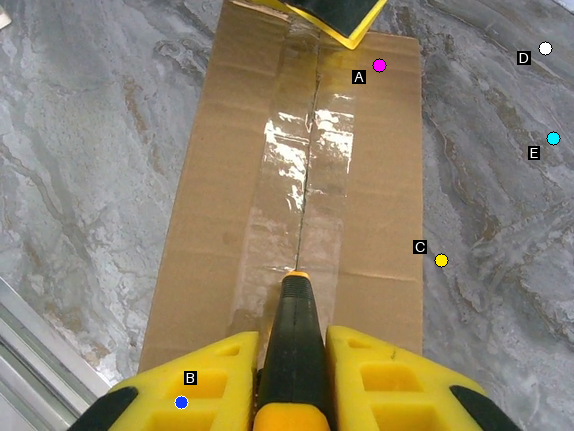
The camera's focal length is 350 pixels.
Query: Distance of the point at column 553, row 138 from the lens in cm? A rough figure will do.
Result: 42 cm.
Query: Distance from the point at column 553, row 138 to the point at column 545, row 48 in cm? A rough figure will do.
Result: 13 cm.
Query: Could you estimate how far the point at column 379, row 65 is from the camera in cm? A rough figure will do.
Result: 21 cm.
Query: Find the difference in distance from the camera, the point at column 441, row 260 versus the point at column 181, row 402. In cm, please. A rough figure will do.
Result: 30 cm.
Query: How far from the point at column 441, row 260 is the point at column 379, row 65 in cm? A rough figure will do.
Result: 23 cm.
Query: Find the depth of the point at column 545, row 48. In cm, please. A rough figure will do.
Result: 46 cm.
